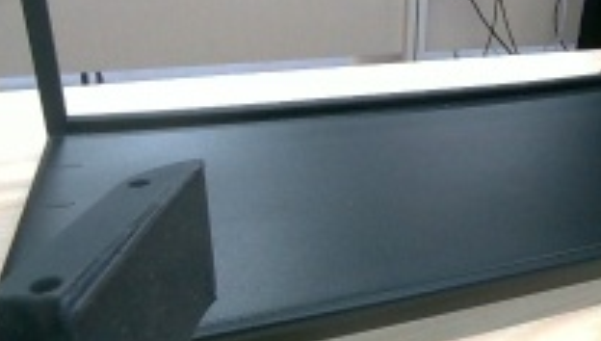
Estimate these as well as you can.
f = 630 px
Estimate how far the surface at (564, 140) lies from the surface at (351, 33) in the physical scene. Round it. Reply in plain English.

Straight-line distance, the surface at (351, 33) to the surface at (564, 140): 130 centimeters.

Which is the more faraway one, the surface at (351, 33) or the surface at (466, 143)? Use a full sentence.

For the surface at (351, 33) versus the surface at (466, 143), the deeper object is the surface at (351, 33).

Give me the depth of the surface at (564, 140). Round it. Use a full sentence.

The distance between the lens and the surface at (564, 140) is 30 centimeters.

When you look at this picture and think about how far things are from the camera, which would you say is nearer, the surface at (88, 131) or the surface at (521, 44)? Use a full sentence.

In this photo, of the surface at (88, 131) and the surface at (521, 44), the one closer to the camera is the surface at (88, 131).

